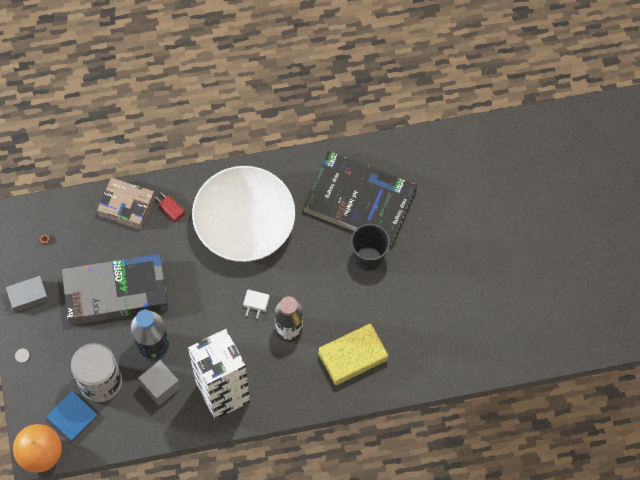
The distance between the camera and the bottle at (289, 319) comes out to 2.56 m.
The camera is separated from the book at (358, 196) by 2.72 m.
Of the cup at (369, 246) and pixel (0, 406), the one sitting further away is pixel (0, 406).
